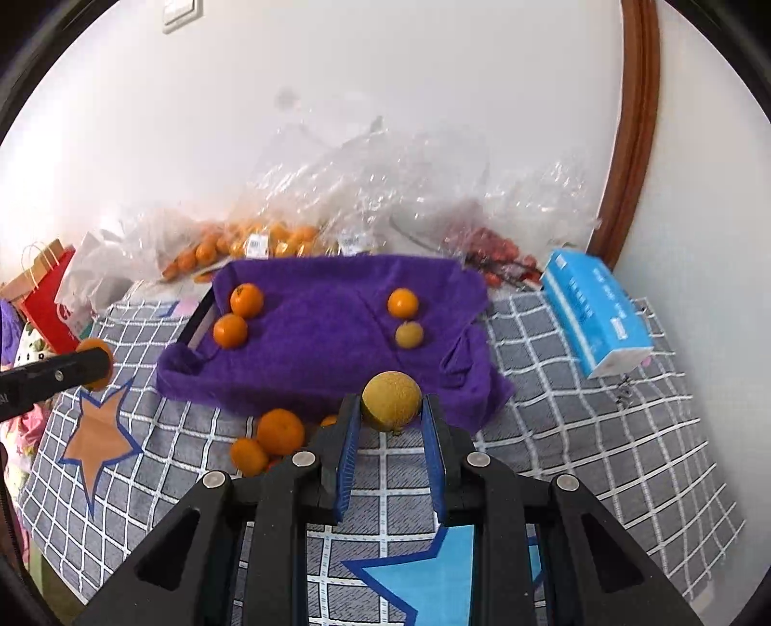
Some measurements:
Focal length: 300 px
1. need width of the rough yellow-green fruit located at (392, 396)
Roughly 22 mm.
2. At what distance from the camera does the glossy orange fruit located at (231, 331) appear?
It's 294 mm away.
3. what's the real distance the rough yellow-green fruit located at (392, 396) to the glossy orange fruit located at (231, 331)
About 256 mm, straight-line.
